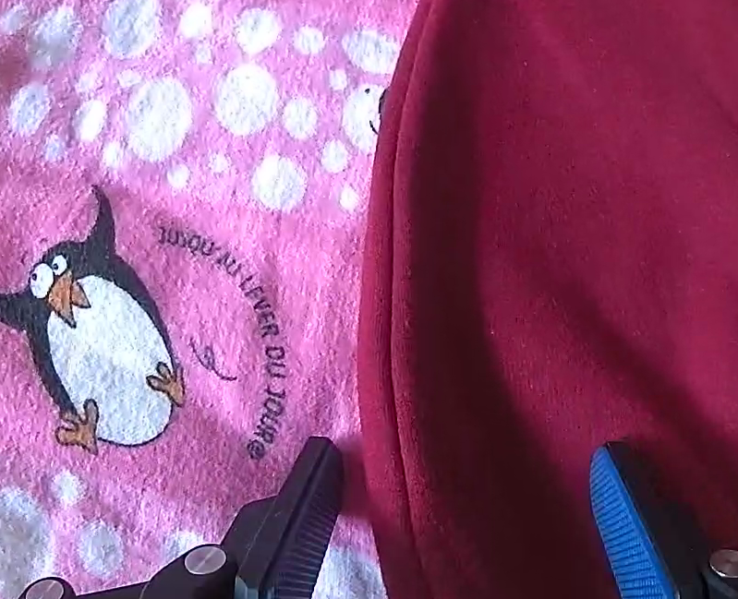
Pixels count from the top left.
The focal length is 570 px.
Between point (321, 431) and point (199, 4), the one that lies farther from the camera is point (199, 4).
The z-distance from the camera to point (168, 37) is 146 mm.
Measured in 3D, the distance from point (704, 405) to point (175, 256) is 138 mm.
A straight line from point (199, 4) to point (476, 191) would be 101 mm long.
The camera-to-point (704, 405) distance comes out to 127 mm.
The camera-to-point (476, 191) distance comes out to 141 mm.
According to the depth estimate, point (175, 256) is 131 mm from the camera.
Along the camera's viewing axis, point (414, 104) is 142 mm out.
